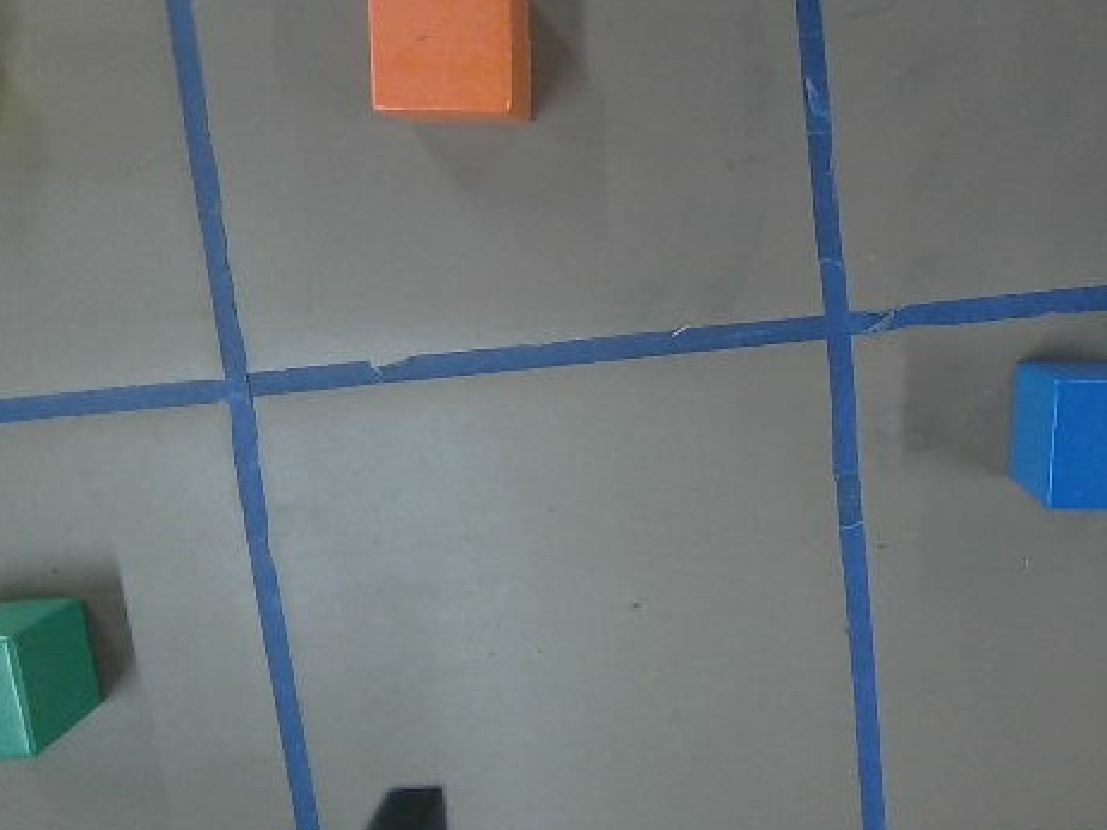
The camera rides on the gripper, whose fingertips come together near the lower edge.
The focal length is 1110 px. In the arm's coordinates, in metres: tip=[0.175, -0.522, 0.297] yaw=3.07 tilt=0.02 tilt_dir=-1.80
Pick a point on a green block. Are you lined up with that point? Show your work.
Green block: pixel (8, 666)
Going straight down, the gripper lands at: (725, 475)
Offset right in the picture ≈ -0.274 m
Offset up in the picture ≈ -0.059 m
Picture right, in the arm's axes = (cos(yaw), sin(yaw)) = (cos(3.07), sin(3.07)) = (-0.997, 0.072)
Picture up, in the arm's axes = (-sin(yaw), cos(yaw)) = (-0.072, -0.997)
Move = offset right × picture right + offset up × picture up = -0.274 × (-0.997, 0.072) + (-0.059) × (-0.072, -0.997) = (0.277, 0.039) m
Target = tip + move = (0.175, -0.522) + (0.277, 0.039) = (0.452, -0.483) m
Distance to move = √(0.277² + 0.039²) = 0.280 m
Lined up (within 0.02 m)? 0.280 ≥ 0.02, so no
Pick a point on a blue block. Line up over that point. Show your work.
Blue block: pixel (1098, 434)
Going straight down, the gripper lands at: (725, 475)
Offset right in the picture ≈ 0.135 m
Offset up in the picture ≈ 0.020 m
Picture right, in the arm's axes = (cos(yaw), sin(yaw)) = (cos(3.07), sin(3.07)) = (-0.997, 0.072)
Picture up, in the arm's axes = (-sin(yaw), cos(yaw)) = (-0.072, -0.997)
Move = offset right × picture right + offset up × picture up = 0.135 × (-0.997, 0.072) + 0.020 × (-0.072, -0.997) = (-0.136, -0.010) m
Target = tip + move = (0.175, -0.522) + (-0.136, -0.010) = (0.039, -0.532) m
Distance to move = √((-0.136)² + (-0.010)²) = 0.136 m
Lined up before the move (within 0.02 m)? 0.136 ≥ 0.02, so no
